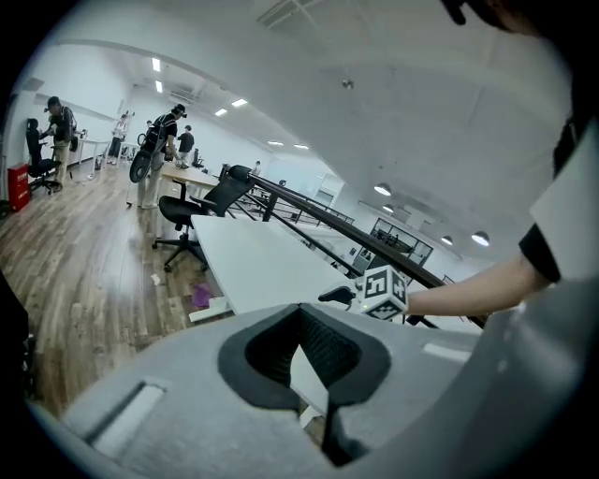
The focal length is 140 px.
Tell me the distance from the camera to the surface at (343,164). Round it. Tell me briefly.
Its depth is about 4.2 m.
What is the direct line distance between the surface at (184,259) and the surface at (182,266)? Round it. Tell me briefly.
0.1 m
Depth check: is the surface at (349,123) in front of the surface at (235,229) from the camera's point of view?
No
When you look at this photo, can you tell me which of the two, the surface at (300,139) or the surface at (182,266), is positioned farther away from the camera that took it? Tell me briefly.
My answer is the surface at (300,139).
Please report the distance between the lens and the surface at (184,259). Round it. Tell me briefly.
Maybe 1.3 m.
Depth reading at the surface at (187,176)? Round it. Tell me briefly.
The depth is 1.3 m.
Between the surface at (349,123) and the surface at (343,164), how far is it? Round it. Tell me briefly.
Best guess: 1.4 m.
